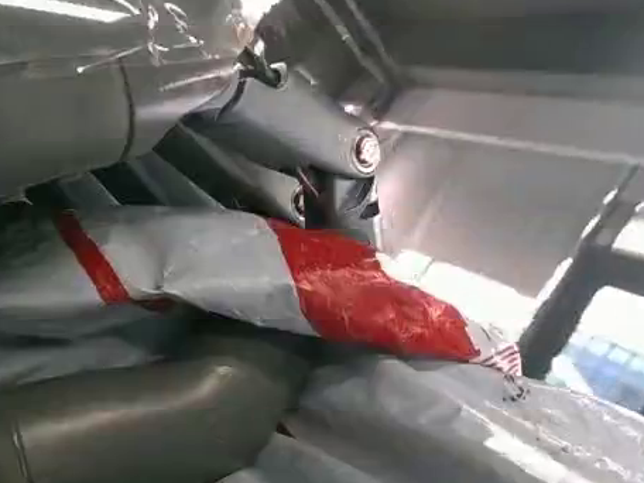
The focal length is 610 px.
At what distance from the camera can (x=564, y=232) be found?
2.880 metres

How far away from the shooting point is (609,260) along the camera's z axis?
2.726m

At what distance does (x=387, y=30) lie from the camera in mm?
4276

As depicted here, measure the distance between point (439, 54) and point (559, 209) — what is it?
136.3cm

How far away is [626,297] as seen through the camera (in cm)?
260.8

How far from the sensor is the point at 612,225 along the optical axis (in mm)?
2783

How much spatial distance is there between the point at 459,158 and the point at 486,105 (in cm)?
33.6

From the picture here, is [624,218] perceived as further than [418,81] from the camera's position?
No

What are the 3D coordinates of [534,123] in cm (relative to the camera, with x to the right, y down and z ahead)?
(111.4, -61.6, 321.1)

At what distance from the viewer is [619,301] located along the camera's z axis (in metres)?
2.619

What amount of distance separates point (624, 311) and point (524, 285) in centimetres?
45.5

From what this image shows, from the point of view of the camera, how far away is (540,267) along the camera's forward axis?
2870mm

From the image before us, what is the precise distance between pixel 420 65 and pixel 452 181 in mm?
855

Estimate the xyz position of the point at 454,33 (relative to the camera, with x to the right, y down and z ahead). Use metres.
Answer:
(0.807, -1.271, 3.772)

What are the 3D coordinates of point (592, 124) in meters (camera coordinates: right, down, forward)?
(1.308, -0.562, 2.956)

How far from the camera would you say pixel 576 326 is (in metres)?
2.690

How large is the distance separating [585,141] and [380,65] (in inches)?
65.75

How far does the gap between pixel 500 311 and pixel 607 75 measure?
3.971 feet

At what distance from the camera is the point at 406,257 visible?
3450 millimetres
